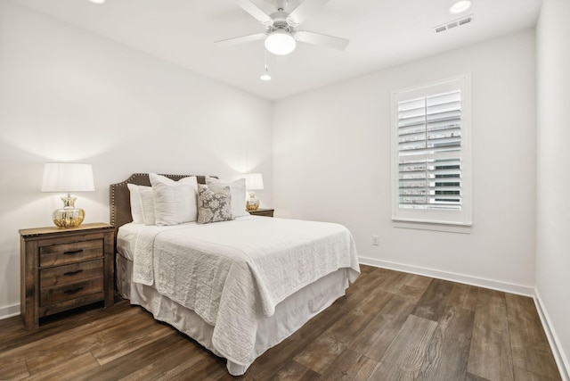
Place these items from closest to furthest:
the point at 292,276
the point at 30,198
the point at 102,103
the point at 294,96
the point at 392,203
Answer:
the point at 292,276, the point at 30,198, the point at 102,103, the point at 392,203, the point at 294,96

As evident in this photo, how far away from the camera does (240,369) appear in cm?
150

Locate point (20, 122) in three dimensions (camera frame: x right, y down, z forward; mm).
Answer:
(-2334, -596, 2312)

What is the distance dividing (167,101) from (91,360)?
2790 mm

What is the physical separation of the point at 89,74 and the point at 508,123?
14.3 ft

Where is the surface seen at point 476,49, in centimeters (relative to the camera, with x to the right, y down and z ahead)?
(211, -155, 290)

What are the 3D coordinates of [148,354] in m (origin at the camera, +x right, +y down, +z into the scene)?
(-0.89, 1.06, 1.70)

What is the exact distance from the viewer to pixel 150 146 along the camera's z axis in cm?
319

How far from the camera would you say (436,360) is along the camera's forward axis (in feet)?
5.44

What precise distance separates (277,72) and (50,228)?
308 cm

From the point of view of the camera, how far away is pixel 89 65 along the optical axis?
2.70 meters

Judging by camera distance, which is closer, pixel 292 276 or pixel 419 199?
pixel 292 276

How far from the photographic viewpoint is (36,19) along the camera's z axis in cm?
238

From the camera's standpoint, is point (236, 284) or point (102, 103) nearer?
point (236, 284)

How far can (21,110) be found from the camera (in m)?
2.32

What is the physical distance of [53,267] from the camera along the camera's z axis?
6.92 ft

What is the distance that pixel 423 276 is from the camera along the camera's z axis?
321 centimetres

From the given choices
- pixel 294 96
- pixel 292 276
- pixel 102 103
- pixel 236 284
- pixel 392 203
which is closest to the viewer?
pixel 236 284

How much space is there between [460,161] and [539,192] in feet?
2.38

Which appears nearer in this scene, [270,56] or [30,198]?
[30,198]

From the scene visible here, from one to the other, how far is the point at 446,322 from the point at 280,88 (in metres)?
3.72

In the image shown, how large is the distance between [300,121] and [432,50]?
2.08m

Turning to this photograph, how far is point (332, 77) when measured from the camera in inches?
150
